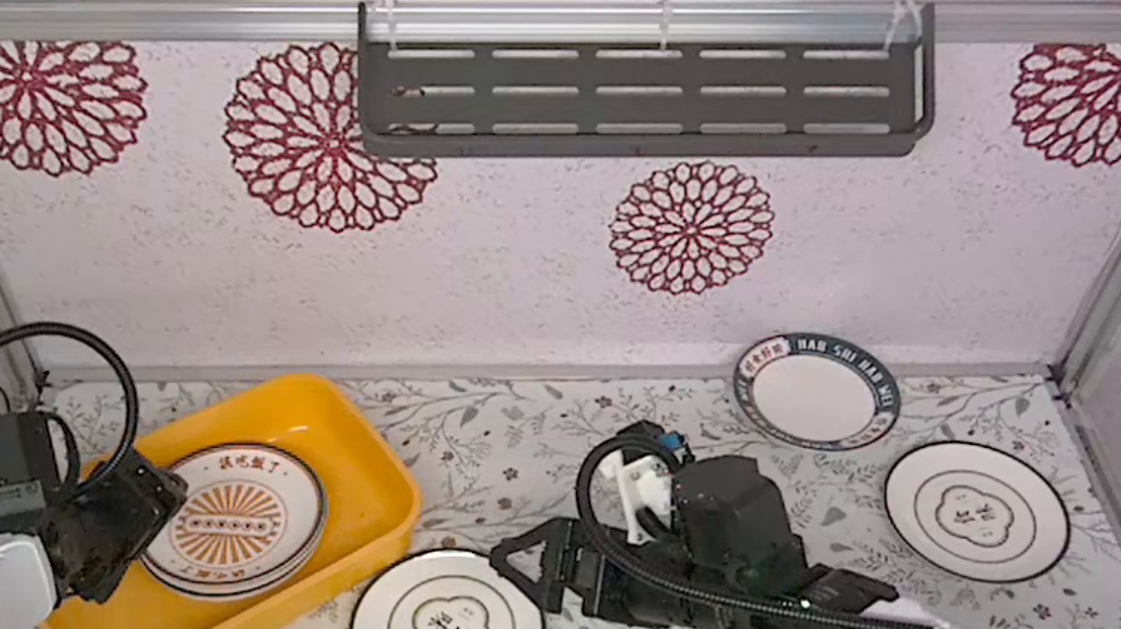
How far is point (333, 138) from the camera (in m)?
1.070
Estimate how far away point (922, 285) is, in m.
1.214
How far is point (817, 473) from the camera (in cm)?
116.1
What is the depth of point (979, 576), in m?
1.055
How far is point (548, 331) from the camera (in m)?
1.260
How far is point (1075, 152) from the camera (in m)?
1.089
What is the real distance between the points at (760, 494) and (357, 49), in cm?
52.2
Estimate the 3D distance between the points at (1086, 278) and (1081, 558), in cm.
32.7
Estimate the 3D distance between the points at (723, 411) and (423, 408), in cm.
33.0
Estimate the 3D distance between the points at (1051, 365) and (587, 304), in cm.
55.0
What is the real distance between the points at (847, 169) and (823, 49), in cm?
14.9
